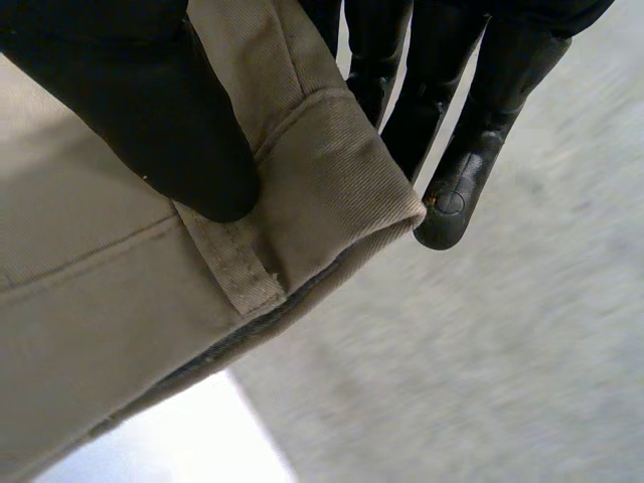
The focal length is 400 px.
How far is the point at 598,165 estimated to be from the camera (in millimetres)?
559

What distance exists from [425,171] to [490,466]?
0.445 metres

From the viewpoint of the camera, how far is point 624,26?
562mm

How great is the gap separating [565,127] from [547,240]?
0.168 m

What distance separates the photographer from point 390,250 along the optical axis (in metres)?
0.625

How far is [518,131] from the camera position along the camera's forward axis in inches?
23.13

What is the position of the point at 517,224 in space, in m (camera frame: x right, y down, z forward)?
(0.293, -0.020, 0.580)

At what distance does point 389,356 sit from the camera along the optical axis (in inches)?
24.16

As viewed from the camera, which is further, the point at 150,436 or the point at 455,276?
the point at 455,276

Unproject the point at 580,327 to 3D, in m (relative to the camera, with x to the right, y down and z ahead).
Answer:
(0.368, 0.126, 0.553)

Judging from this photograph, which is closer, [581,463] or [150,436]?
[150,436]

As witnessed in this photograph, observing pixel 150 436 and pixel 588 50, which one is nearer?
pixel 150 436

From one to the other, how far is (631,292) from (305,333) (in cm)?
47.2

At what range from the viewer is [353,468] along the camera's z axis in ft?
2.024

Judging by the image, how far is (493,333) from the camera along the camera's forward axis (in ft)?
1.901

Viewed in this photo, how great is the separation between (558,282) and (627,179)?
0.560 ft

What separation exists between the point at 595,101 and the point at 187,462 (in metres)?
0.732

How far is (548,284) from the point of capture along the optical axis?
566 millimetres

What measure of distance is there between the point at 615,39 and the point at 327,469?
2.541ft

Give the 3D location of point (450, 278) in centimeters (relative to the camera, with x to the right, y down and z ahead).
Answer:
(19.9, 6.0, 59.9)

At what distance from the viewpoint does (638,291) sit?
1.766 ft
